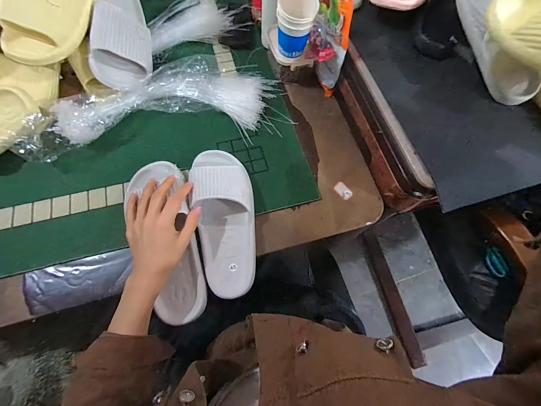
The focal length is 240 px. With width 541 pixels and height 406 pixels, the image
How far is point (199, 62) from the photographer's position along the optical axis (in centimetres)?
48.5

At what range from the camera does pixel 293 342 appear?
0.311 metres

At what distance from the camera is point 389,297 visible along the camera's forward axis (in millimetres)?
1094

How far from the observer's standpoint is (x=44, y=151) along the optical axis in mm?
449

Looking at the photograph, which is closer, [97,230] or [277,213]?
[277,213]

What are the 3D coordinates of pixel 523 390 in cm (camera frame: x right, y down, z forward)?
(19.8, 14.6, 18.9)

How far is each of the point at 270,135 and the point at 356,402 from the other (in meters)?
0.441

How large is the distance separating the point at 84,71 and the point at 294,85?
0.447 m

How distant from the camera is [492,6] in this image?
33.9cm

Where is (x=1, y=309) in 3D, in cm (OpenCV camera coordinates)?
(-44.6, 17.6, 40.0)

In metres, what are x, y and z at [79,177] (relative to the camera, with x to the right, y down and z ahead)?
(-0.409, -0.055, 0.517)

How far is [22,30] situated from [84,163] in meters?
0.240

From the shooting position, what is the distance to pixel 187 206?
1.258 feet

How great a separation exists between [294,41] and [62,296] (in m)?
0.600

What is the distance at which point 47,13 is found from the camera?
1.383 ft

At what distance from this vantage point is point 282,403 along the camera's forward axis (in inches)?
10.11

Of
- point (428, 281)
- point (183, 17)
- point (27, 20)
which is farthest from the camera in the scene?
point (428, 281)

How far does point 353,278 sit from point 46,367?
1.073 m

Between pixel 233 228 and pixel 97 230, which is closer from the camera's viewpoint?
pixel 233 228

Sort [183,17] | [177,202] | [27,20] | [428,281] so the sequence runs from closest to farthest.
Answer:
[177,202], [27,20], [183,17], [428,281]

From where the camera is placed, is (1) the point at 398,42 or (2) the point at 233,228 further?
(1) the point at 398,42

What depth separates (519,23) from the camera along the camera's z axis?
325mm

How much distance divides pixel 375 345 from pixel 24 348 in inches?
28.48
